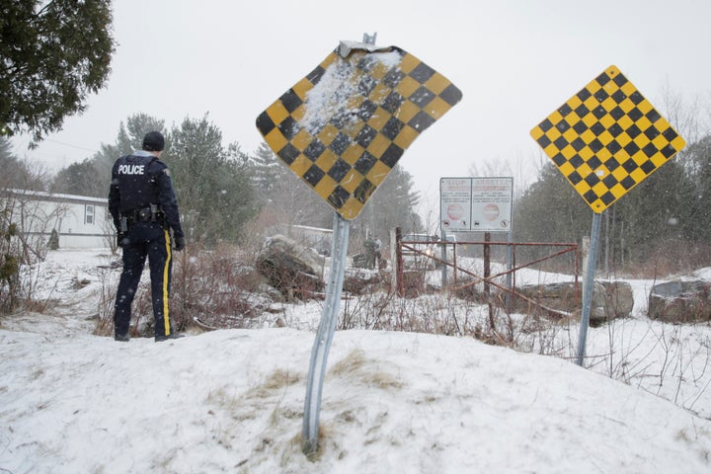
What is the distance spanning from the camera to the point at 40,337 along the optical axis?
386 cm

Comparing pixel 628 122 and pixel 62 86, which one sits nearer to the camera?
pixel 628 122

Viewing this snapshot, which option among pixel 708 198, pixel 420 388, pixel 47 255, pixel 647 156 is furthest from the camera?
pixel 708 198

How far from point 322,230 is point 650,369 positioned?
101 ft

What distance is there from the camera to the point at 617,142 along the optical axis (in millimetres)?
3561

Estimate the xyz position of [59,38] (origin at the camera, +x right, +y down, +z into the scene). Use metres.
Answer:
(-3.12, -2.10, 4.61)

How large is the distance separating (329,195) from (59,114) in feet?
15.5

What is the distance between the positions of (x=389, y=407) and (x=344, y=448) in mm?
302

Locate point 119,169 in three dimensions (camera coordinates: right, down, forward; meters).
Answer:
(-2.11, -0.61, 3.91)

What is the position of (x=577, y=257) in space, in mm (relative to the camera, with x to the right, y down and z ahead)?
(3416, 312, 6734)

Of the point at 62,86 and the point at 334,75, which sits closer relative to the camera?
the point at 334,75

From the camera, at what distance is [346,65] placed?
1.87m

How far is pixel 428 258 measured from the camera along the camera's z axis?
251 inches

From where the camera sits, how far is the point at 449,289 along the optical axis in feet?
17.1

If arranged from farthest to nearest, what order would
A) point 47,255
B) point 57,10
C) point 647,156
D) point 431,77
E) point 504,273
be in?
point 47,255
point 504,273
point 57,10
point 647,156
point 431,77

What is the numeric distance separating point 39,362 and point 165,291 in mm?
1120

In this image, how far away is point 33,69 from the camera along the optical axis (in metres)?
4.52

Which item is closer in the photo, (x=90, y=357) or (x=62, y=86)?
(x=90, y=357)

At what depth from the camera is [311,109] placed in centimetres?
186

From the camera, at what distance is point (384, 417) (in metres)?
1.91

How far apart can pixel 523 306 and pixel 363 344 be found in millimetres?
4958

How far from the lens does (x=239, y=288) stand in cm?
590

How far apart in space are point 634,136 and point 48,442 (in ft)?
14.2
